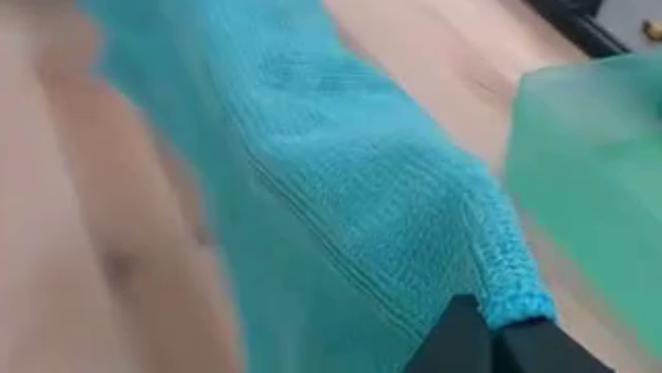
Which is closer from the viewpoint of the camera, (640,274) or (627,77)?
(640,274)

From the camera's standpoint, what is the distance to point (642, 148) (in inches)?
17.77

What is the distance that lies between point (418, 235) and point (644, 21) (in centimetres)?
292.0

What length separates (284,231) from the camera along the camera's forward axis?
0.147 metres

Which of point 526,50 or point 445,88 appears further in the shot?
point 526,50

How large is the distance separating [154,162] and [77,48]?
0.118m

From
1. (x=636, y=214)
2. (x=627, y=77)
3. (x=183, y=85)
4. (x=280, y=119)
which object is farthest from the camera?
(x=627, y=77)

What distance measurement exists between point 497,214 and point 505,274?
1.8cm

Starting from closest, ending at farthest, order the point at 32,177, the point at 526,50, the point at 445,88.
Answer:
the point at 32,177 → the point at 445,88 → the point at 526,50

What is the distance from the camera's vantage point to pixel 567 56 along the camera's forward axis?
0.536 meters

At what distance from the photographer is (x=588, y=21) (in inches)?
21.89

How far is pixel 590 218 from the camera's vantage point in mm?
339

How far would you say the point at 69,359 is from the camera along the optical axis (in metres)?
0.286

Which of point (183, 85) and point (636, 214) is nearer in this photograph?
point (183, 85)

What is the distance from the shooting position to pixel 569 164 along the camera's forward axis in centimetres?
34.3

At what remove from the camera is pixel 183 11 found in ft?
0.646

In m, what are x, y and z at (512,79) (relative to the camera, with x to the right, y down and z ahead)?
(0.138, -0.081, 0.498)

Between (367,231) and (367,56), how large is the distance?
1.217 feet

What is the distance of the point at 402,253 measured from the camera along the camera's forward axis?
0.128 m

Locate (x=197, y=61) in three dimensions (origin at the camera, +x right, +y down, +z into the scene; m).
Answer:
(-0.035, -0.033, 0.186)

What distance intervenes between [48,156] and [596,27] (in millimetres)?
430

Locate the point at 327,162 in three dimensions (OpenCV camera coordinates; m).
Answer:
(0.000, -0.005, 0.145)

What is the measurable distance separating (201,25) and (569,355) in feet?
0.464
